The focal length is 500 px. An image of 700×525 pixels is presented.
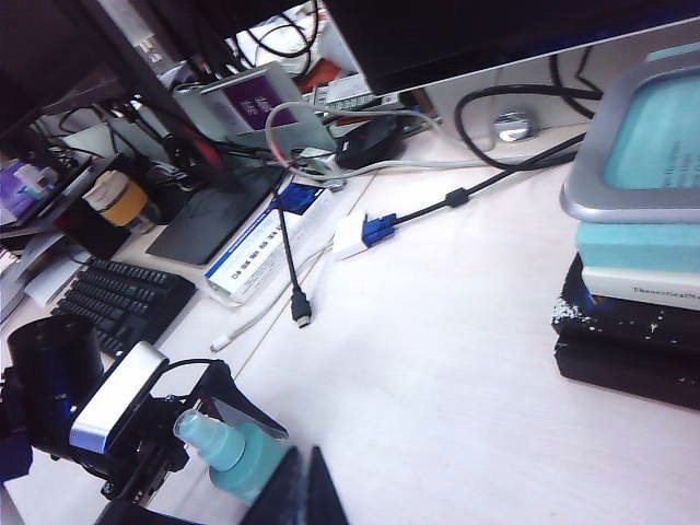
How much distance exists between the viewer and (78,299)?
83.1cm

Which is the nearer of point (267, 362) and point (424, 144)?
point (267, 362)

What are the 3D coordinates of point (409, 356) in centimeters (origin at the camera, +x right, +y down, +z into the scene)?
(4.5, 8.0, 41.9)

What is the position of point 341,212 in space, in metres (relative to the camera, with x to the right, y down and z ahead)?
(-0.019, -0.062, 0.636)

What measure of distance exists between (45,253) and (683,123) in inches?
47.23

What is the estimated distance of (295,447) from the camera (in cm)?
39.0

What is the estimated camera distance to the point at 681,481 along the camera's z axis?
26.3cm

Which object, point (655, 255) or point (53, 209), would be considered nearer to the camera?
point (655, 255)

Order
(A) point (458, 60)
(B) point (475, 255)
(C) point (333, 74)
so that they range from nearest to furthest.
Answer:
(A) point (458, 60)
(B) point (475, 255)
(C) point (333, 74)

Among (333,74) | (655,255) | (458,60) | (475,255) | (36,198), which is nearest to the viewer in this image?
(655,255)

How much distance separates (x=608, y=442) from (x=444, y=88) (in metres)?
0.38

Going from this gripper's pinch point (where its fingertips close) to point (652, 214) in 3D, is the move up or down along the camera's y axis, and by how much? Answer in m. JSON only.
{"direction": "up", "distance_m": 0.061}

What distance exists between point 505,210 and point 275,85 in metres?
0.38

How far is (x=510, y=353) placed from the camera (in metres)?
0.37

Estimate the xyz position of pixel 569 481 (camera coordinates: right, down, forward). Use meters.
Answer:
(0.124, 0.129, 0.292)

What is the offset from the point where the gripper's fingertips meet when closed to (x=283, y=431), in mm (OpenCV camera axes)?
(-48, 98, 299)

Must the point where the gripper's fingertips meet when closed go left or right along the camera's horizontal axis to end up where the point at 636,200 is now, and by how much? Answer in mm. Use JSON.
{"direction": "right", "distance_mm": 159}

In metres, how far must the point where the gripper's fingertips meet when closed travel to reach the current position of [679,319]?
0.25

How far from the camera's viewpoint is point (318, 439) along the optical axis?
16.24 inches

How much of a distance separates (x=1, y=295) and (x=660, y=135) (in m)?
1.24

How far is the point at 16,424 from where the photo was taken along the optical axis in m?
0.38

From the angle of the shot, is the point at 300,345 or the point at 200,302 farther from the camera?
the point at 200,302

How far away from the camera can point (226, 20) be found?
0.74 m

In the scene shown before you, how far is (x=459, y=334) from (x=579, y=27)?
0.24m

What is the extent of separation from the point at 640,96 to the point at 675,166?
0.07 meters

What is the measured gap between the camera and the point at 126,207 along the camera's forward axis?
3.074ft

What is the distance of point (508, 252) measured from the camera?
0.44 meters
